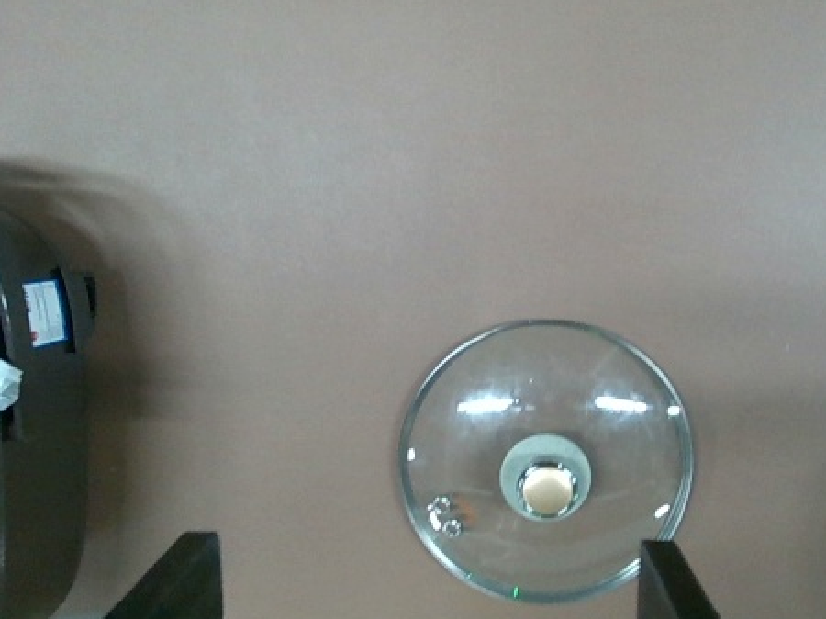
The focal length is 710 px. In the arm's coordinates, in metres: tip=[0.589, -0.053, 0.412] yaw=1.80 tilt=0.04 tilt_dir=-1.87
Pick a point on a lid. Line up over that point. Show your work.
Lid: at (546, 458)
Going straight down, the gripper lands at: (481, 350)
Offset right in the picture: about 0.048 m
Offset up in the picture: about -0.079 m
Picture right, in the arm's axes = (cos(yaw), sin(yaw)) = (cos(1.80), sin(1.80)) = (-0.227, 0.974)
Picture up, in the arm's axes = (-sin(yaw), cos(yaw)) = (-0.974, -0.227)
Move = offset right * picture right + offset up * picture up = 0.048 * (-0.227, 0.974) + (-0.079) * (-0.974, -0.227) = (0.066, 0.065) m
Target = tip + move = (0.589, -0.053) + (0.066, 0.065) = (0.655, 0.012) m
Distance to move = sqrt(0.066^2 + 0.065^2) = 0.093 m
Lined up to begin with (within 0.02 m)? 0.093 >= 0.02, so no
